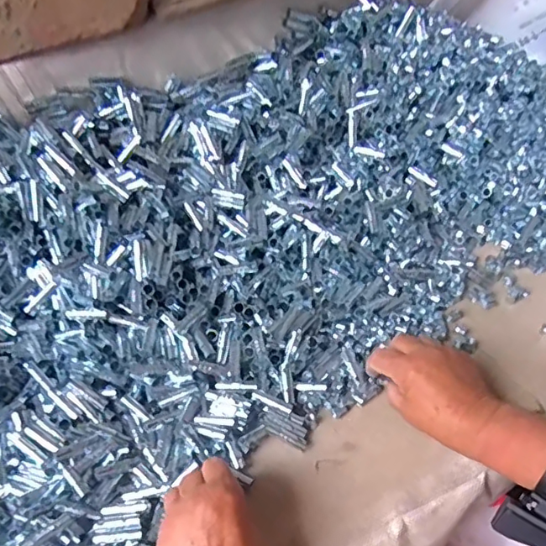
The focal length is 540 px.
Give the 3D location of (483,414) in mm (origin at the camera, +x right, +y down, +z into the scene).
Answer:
(165, 113, 392)

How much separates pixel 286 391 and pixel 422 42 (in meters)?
0.49

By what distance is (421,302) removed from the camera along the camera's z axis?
557 millimetres

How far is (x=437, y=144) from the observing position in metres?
0.69

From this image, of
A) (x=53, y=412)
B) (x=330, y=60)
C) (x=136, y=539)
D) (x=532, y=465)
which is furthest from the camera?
(x=330, y=60)

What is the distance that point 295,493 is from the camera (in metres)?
0.42

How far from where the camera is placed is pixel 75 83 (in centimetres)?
67.5

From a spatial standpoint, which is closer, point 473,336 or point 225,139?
point 473,336

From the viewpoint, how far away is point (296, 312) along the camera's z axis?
0.54 metres

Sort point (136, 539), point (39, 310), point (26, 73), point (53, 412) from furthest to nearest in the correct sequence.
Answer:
point (26, 73)
point (39, 310)
point (53, 412)
point (136, 539)

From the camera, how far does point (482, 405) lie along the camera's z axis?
39.9 cm

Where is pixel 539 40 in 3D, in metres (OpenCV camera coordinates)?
(0.383, -0.311, 0.824)

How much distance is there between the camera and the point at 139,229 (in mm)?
606

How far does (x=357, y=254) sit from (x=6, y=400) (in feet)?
1.27

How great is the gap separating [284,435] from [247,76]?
0.46 m

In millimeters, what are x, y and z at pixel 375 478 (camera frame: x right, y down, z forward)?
(88, 178, 425)

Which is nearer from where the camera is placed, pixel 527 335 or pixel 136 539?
pixel 136 539

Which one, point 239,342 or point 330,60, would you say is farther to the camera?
point 330,60

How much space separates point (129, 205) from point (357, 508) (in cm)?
40.4

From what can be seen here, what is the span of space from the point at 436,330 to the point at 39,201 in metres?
0.43

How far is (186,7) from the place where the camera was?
667 millimetres

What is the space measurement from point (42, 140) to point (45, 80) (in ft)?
0.23

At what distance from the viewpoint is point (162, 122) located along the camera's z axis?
70.7cm
